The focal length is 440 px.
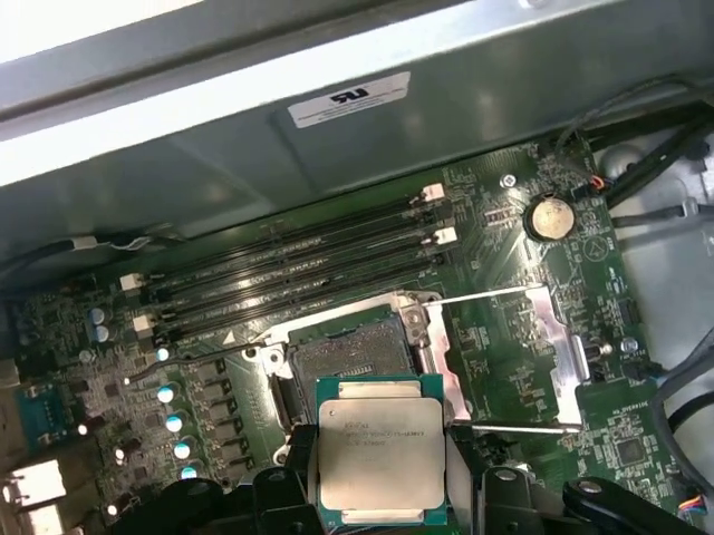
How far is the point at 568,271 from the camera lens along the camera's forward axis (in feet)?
0.71

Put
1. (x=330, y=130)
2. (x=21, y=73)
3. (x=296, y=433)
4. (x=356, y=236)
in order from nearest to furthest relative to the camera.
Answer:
1. (x=21, y=73)
2. (x=330, y=130)
3. (x=296, y=433)
4. (x=356, y=236)

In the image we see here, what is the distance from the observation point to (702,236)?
0.23 metres

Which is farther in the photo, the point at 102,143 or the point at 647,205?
the point at 647,205

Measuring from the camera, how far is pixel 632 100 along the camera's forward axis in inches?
8.00

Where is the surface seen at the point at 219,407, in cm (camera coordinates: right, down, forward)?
(-6.6, 6.6, 21.5)

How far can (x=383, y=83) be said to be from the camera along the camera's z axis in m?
0.10

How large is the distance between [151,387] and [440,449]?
151 millimetres

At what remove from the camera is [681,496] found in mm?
217

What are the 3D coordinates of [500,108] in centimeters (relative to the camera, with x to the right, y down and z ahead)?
(5.1, -5.7, 15.4)

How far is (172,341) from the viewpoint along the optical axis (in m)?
0.22

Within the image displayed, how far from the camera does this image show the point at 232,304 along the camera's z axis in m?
0.22

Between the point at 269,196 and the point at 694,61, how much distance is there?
172 millimetres

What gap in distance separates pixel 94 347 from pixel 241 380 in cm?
7.8

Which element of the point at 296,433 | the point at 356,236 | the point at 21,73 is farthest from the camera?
the point at 356,236

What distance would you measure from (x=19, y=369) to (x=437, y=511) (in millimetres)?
193

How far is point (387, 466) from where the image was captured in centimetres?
15.1

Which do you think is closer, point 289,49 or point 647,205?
point 289,49

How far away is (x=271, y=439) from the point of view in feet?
0.73

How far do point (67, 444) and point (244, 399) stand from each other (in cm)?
8.7

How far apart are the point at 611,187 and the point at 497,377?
0.373ft

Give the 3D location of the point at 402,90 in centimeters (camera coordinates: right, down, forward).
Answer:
(1.2, -4.6, 11.3)

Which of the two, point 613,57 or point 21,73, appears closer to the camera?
point 21,73
